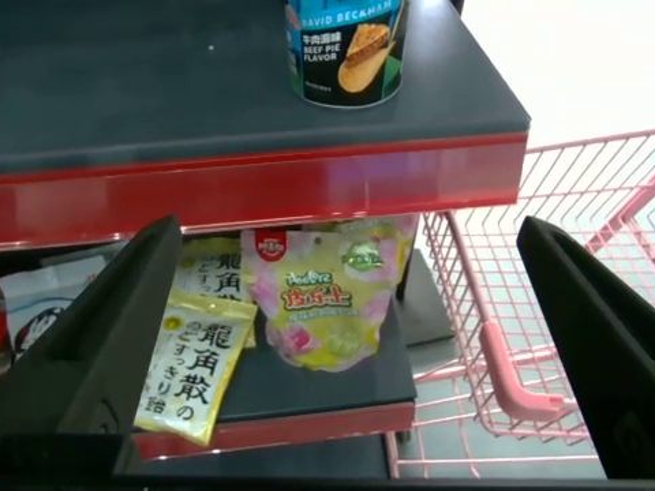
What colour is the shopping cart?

The shopping cart is pink.

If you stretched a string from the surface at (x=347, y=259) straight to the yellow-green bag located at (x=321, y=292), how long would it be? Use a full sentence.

The straight-line distance between the surface at (x=347, y=259) and the yellow-green bag located at (x=321, y=292) is 4.8 cm.

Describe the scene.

A gripper with two dark fingers is facing store-style shelves with dark surfaces and bright front edges. A can stands on the upper shelf, and several snack or candy packages sit on the shelf below. A wire shopping cart stands to the right.

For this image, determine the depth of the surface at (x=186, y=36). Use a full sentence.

Seen from the camera, the surface at (x=186, y=36) lies at a depth of 31.5 cm.

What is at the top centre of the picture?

It is a cylindrical can labelled beef pie flavor.

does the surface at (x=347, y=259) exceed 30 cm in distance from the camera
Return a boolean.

true

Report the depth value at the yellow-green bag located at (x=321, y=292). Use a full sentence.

The distance between the lens and the yellow-green bag located at (x=321, y=292) is 49.7 cm.

